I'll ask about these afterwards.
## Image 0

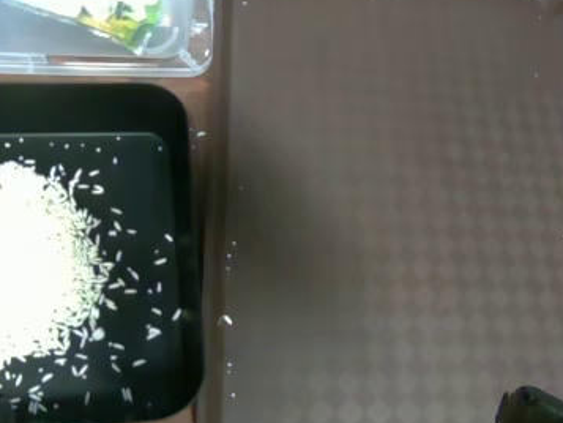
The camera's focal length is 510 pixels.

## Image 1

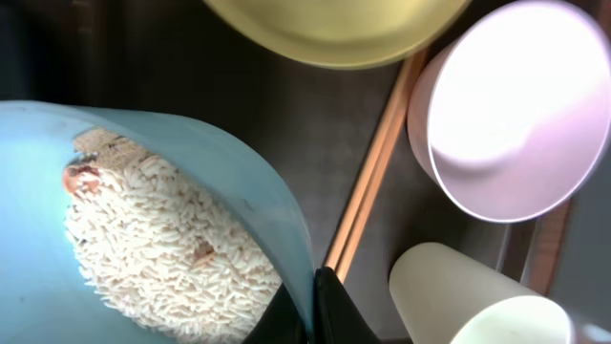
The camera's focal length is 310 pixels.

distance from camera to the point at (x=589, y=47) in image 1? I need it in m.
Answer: around 0.170 m
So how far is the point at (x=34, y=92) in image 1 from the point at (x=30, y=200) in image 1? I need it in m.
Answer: around 0.092 m
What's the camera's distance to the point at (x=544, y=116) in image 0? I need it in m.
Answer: around 0.405 m
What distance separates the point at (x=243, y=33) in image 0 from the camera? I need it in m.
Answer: around 0.374 m
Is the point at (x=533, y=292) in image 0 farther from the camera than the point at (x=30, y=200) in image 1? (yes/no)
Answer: yes
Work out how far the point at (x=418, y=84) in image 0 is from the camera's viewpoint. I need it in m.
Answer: around 0.390 m
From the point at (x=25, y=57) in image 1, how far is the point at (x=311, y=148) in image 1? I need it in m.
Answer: around 0.162 m
